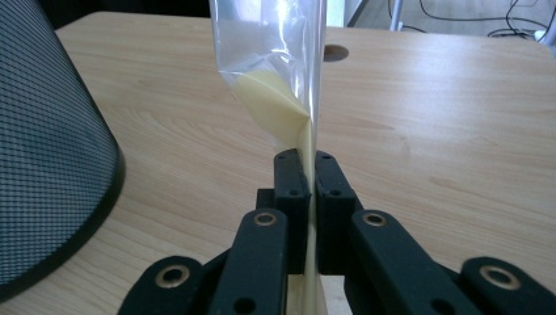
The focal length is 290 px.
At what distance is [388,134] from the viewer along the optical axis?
0.866 feet

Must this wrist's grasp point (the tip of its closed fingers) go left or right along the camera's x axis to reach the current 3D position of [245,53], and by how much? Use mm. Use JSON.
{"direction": "left", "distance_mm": 24}

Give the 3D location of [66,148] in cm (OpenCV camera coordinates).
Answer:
(-14.9, -0.6, 20.0)

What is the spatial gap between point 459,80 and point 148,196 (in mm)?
339

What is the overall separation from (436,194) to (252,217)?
7.48 inches

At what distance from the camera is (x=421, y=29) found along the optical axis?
1.703 meters

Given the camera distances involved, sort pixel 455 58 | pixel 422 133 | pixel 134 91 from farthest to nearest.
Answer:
pixel 134 91 > pixel 455 58 > pixel 422 133

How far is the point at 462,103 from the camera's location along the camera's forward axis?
0.284m

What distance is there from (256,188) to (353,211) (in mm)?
163

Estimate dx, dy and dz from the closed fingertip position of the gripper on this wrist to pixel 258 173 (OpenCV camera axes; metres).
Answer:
(-0.025, 0.008, 0.135)

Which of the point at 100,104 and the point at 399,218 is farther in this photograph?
the point at 100,104

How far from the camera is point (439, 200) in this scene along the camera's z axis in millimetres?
211

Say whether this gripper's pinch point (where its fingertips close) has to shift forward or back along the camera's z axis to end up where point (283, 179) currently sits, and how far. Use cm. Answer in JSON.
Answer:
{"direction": "back", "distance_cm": 2.5}

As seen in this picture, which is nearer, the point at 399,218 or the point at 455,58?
the point at 399,218

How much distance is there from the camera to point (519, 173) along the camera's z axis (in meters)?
0.220

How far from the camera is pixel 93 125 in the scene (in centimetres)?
23.1

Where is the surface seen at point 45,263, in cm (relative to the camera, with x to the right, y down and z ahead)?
(-16.1, 7.4, 19.6)

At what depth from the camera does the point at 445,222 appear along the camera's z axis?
198 mm

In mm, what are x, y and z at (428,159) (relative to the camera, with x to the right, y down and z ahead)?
(127, 2, 239)

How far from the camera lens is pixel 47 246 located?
0.194m

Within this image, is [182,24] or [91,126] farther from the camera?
[182,24]

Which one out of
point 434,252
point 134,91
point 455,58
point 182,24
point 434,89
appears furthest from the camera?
point 182,24

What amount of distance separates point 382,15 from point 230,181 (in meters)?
2.063

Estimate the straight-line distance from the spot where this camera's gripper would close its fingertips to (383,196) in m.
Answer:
0.130

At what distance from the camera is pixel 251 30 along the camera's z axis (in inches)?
5.20

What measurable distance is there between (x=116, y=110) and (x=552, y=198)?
423mm

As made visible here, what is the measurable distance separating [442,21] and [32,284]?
2160 mm
